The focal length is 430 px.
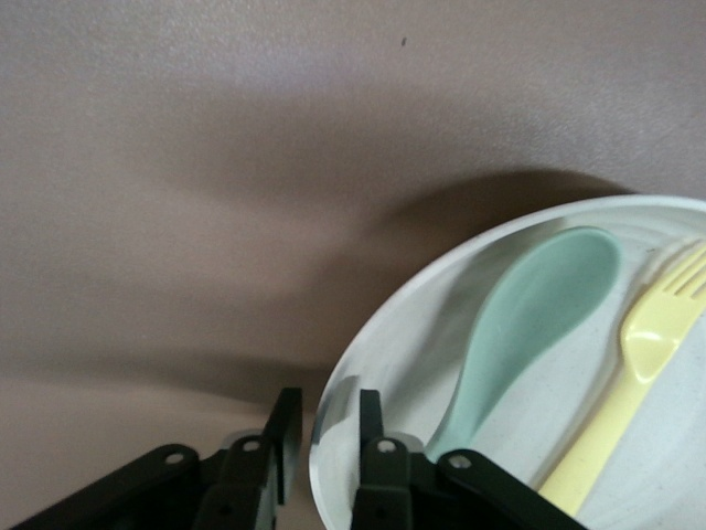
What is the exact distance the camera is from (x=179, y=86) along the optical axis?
12.7 cm

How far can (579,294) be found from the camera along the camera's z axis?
14.8cm

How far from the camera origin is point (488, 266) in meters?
0.154

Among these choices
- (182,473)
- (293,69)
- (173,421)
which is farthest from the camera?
(173,421)

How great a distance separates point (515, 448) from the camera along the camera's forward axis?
0.632 ft

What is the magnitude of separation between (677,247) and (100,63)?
0.662 ft

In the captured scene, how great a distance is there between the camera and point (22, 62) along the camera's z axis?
0.121m

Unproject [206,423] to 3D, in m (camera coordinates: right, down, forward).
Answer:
(-0.062, 0.064, 0.177)

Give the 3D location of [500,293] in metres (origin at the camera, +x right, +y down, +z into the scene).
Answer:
(0.049, 0.008, 0.145)

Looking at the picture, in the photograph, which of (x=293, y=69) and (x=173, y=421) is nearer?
(x=293, y=69)

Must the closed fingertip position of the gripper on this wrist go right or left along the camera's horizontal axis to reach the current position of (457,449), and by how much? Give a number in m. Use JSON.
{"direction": "right", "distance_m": 0.038}

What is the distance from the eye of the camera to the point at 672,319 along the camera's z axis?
0.166 m

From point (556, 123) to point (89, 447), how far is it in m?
0.219

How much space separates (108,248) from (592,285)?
0.166 m

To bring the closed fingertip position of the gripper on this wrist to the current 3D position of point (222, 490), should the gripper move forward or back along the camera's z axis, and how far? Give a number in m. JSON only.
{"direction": "back", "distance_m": 0.073}

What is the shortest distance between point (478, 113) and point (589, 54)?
0.039 m

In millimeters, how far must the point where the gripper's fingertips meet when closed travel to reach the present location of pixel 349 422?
9

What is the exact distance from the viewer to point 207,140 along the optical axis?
0.134 m

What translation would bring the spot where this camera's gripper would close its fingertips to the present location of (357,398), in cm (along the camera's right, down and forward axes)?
(1.1, -1.2, 0.4)

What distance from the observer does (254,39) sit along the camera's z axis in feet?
0.408

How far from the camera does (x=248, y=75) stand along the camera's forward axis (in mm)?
128

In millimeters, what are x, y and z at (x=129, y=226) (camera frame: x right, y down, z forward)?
(-76, -14, 142)

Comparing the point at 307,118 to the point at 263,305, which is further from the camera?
the point at 263,305

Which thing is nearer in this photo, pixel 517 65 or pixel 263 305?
pixel 517 65

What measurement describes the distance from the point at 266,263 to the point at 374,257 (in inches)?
1.52

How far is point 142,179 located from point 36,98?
3.5 cm

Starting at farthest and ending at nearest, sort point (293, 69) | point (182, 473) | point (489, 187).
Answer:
point (489, 187) → point (293, 69) → point (182, 473)
